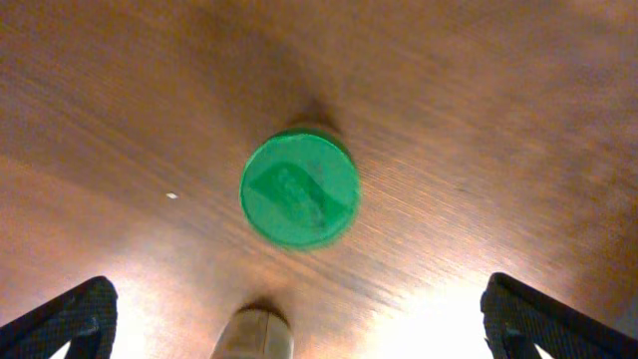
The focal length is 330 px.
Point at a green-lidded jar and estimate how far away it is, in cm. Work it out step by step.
Location: (300, 192)
Opposite edges: (273, 136), (327, 245)
Span in pixels = sqrt((327 - 273)^2 + (245 - 136)^2) = 122 px
Physical span ≈ 6.8 cm
Distance from the camera = focal length * physical span / span in pixels = 330 * 6.8 / 122 = 18.4 cm
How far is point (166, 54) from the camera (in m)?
0.242
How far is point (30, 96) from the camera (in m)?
0.253
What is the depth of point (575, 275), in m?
0.273
